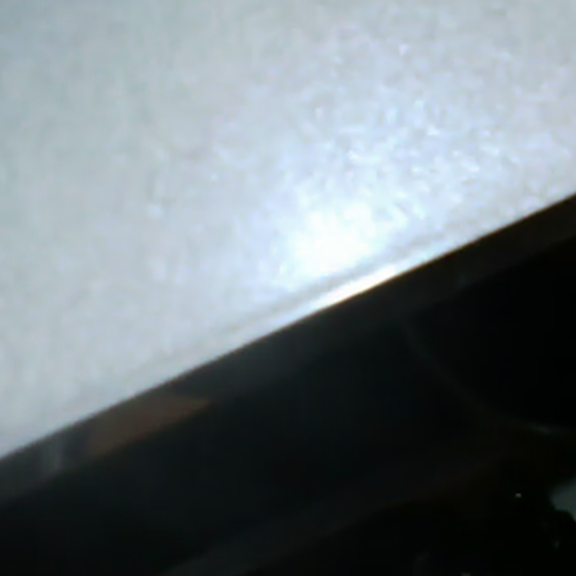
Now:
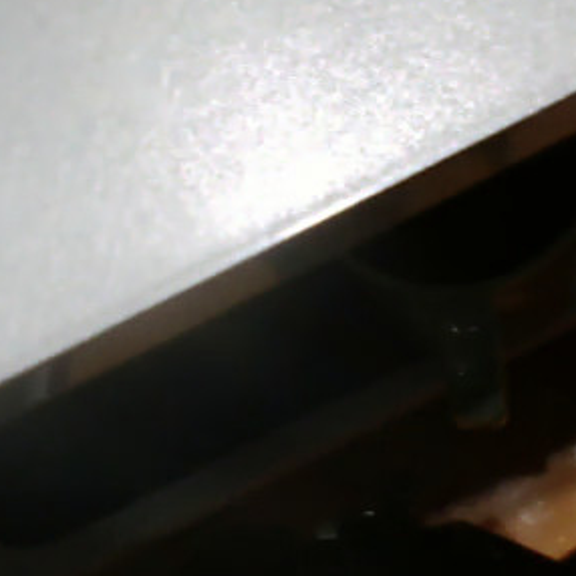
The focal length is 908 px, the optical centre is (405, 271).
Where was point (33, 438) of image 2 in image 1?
[51, 503]
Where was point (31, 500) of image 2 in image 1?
[45, 573]
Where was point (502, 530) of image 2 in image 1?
out of view
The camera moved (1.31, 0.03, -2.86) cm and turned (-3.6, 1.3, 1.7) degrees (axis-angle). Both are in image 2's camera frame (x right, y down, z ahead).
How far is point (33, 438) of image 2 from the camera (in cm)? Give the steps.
Match in image 1: (51, 503)
Lens distortion: small
Without the rotation = (51, 503) rotated by (3.6, -1.3, -1.7) degrees = (39, 455)
Parallax in y = 455 - 438 = 17 px
Pixels from centre = 455 - 271 = 184 px
Depth = (focal length · move down - pixels from centre · move ahead) / parallax = (908 · 0.03 - 184 · (-2.86)) / 17 = (27.24 - (-526.24)) / 17 = 553.48 / 17 = 32.6 cm
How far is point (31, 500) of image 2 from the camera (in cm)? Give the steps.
Match in image 1: (45, 573)
Lens distortion: small
Without the rotation = (45, 573) rotated by (3.6, -1.3, -1.7) degrees = (36, 524)
Parallax in y = 524 - 500 = 24 px
Pixels from centre = 524 - 271 = 253 px
Depth = (focal length · move down - pixels from centre · move ahead) / parallax = (908 · 0.03 - 253 · (-2.86)) / 24 = (27.24 - (-723.58)) / 24 = 750.82 / 24 = 31.3 cm
